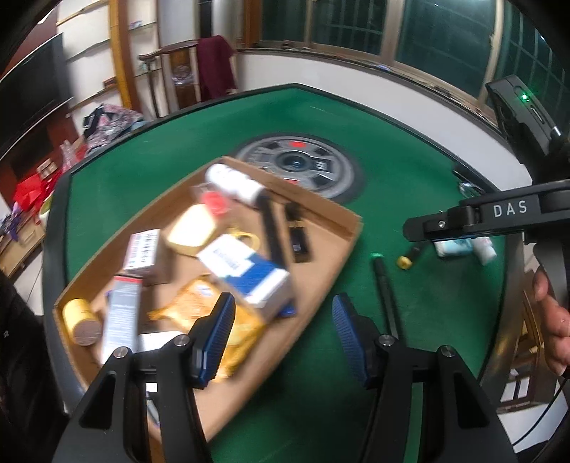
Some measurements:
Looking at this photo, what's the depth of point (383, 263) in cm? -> 22.1
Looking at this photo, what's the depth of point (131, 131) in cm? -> 44.5
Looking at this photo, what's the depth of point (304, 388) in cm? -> 15.3
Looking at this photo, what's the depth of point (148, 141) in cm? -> 40.9
